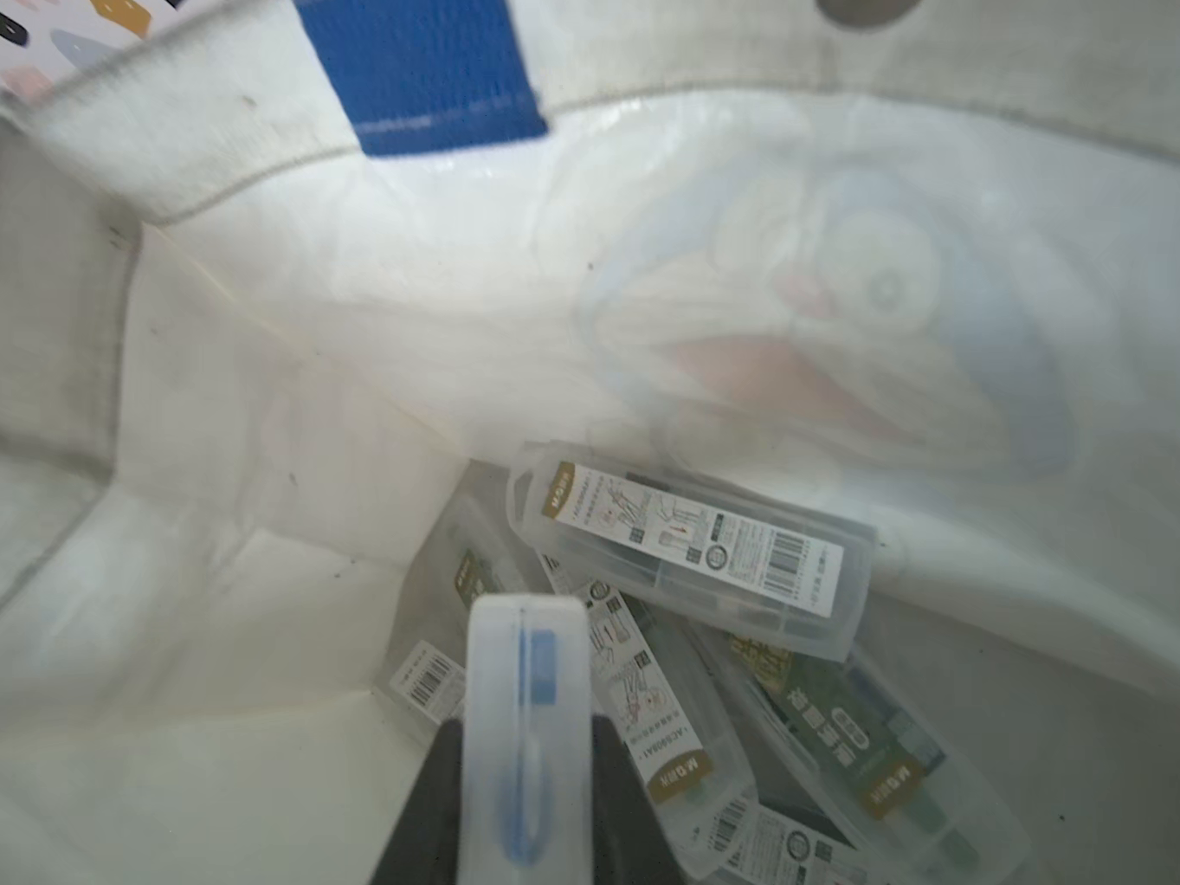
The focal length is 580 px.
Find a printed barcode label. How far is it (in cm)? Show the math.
Pixel: (755, 556)
Endpoints: (548, 491), (837, 583)
Size in pixels = sqrt((837 - 548)^2 + (583 - 491)^2) = 303 px
True size ≈ 10.9 cm
Distance = focal length * true size / size in pixels = 580 * 10.9 / 303 = 20.9 cm
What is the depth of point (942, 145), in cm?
8.9
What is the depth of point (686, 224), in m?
0.123
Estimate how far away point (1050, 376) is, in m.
0.101
